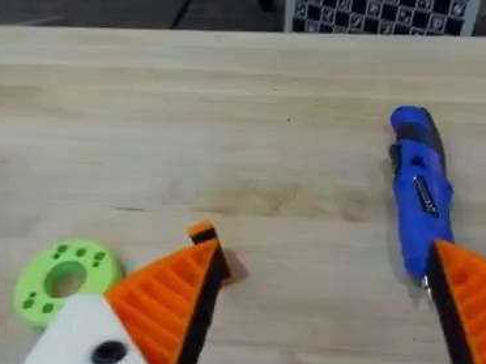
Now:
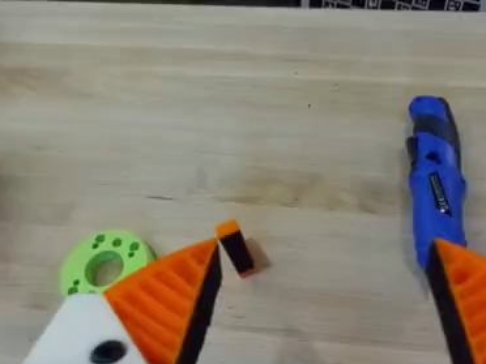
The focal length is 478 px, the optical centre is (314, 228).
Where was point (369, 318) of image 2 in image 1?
[355, 329]
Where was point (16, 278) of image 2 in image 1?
out of view
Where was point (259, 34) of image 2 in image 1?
[239, 55]
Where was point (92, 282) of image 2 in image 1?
[51, 294]
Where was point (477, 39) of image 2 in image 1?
[455, 59]
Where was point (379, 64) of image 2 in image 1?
[359, 82]
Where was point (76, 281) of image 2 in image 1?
[32, 293]
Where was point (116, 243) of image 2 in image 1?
[80, 253]
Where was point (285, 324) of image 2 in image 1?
[263, 337]
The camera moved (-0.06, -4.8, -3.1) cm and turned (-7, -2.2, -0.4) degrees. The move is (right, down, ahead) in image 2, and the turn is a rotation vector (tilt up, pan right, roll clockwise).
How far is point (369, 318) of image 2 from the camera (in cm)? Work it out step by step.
Same point in image 1: (355, 329)
Lens distortion: small
With the camera's turn undone = (355, 329) rotated by (7, 2.2, 0.4) degrees = (372, 270)
Parallax in y = 270 - 318 = -48 px
Pixels from centre = 270 - 228 = 42 px
Depth = (focal length * move down - pixels from centre * move ahead) / parallax = (478 * (-4.8) - 42 * (-3.1)) / (-48) = (-2294.4 - (-130.2)) / (-48) = -2164.2 / (-48) = 45.1 cm
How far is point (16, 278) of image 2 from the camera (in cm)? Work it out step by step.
Same point in image 1: out of view, so can't triangulate
Estimated depth ~ 49.1 cm
